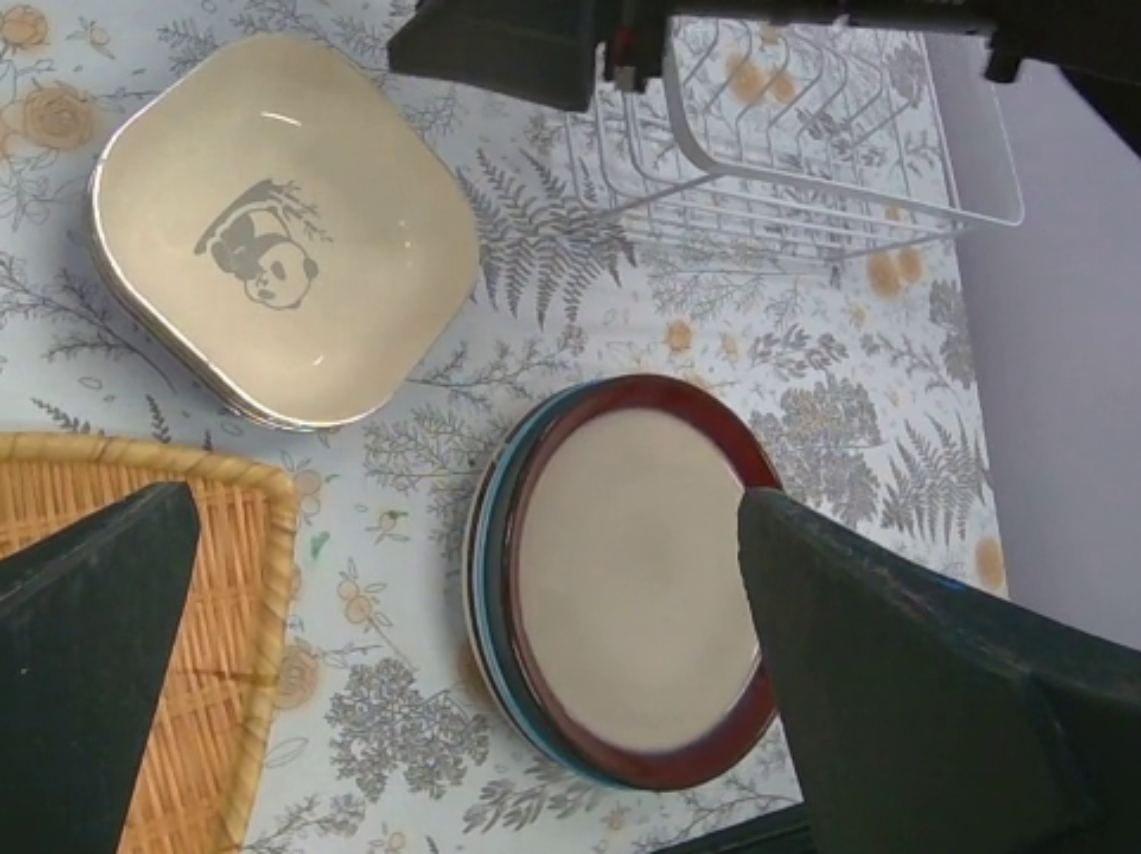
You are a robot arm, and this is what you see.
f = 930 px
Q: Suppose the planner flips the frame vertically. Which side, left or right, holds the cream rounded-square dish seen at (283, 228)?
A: Left.
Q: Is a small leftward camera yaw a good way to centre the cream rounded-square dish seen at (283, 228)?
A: Yes.
